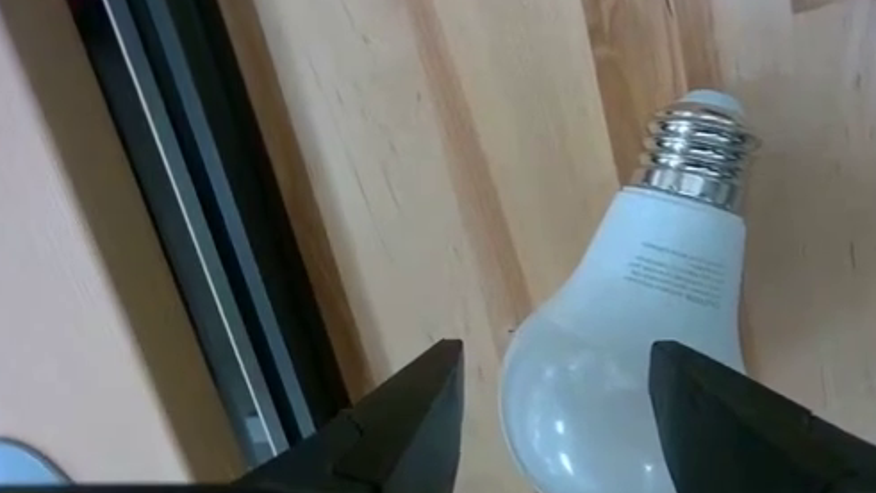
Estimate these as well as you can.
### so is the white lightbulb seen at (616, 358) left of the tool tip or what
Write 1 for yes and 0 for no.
0

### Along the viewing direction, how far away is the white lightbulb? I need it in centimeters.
approx. 11.7 cm

